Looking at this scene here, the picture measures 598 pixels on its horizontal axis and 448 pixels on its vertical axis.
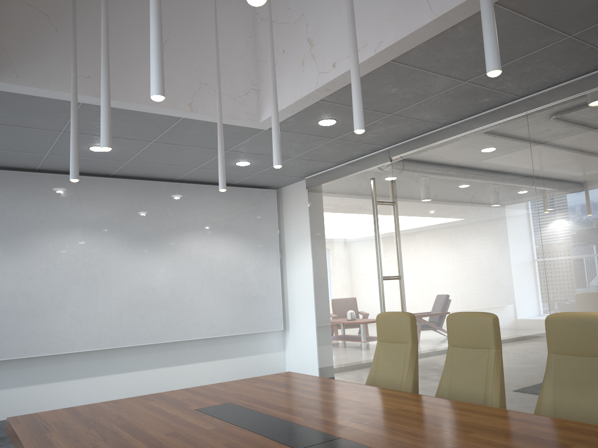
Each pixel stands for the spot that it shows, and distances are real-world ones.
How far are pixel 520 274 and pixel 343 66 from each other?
113 inches

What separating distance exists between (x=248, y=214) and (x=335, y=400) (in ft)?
18.7

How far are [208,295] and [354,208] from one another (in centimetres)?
272

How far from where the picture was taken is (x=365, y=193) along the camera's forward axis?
748cm

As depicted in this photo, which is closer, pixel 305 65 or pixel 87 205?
pixel 305 65

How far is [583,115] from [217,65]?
356cm

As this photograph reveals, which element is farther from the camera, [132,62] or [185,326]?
[185,326]

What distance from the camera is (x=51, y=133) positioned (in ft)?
18.6

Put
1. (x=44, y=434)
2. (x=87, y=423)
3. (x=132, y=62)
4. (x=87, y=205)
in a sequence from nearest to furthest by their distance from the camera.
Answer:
(x=44, y=434) < (x=87, y=423) < (x=132, y=62) < (x=87, y=205)

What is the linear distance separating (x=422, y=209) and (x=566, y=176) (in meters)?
1.86

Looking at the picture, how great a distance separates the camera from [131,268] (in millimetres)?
7647

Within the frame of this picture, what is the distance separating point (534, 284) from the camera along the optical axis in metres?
5.31

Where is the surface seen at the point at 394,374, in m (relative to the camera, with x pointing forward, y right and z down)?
(4.35, 0.80, 1.27)

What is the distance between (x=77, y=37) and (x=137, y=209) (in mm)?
3480

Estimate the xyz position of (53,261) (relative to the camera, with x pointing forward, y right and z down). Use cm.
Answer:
(707, -335, 51)

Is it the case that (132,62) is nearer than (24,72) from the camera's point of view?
No

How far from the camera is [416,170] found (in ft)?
21.9

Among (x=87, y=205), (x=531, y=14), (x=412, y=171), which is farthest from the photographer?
(x=87, y=205)

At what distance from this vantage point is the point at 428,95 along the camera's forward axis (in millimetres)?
5207

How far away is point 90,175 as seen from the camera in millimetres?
7691

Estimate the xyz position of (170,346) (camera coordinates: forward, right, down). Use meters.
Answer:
(8.03, -2.00, 1.90)

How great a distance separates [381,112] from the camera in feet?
18.5

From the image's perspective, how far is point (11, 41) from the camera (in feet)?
14.4
